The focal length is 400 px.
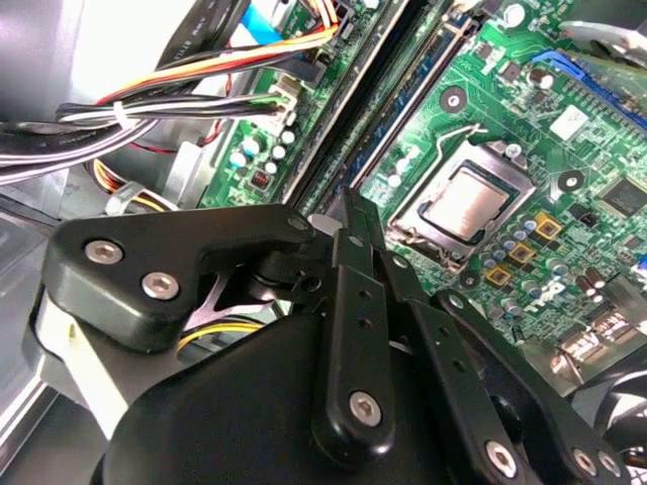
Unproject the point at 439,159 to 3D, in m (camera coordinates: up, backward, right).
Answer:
(0.039, -0.193, 0.056)

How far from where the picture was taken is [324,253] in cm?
12.5

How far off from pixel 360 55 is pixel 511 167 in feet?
0.293

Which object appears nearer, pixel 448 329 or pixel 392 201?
pixel 448 329

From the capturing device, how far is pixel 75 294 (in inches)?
2.74

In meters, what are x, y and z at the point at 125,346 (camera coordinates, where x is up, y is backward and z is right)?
(-0.019, -0.072, -0.035)

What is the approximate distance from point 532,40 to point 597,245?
0.118 metres

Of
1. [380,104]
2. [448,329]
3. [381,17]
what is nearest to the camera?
[448,329]

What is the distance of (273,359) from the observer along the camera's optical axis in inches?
2.95

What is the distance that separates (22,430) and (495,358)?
19.3cm

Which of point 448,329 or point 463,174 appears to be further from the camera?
point 463,174

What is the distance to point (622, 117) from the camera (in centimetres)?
18.0

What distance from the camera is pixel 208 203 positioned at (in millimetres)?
218

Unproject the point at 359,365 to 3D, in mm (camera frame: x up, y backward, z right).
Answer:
(-23, -73, 7)

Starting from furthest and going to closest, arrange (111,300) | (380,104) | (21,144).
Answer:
1. (380,104)
2. (21,144)
3. (111,300)

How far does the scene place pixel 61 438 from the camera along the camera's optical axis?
199mm

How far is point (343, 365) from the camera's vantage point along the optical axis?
0.233 feet

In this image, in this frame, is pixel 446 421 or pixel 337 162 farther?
pixel 337 162

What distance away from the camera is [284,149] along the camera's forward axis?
186 mm

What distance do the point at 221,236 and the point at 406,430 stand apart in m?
0.058

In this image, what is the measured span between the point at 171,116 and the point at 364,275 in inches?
3.58

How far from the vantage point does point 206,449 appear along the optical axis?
0.180 feet

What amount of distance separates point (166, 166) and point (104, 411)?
0.178 metres
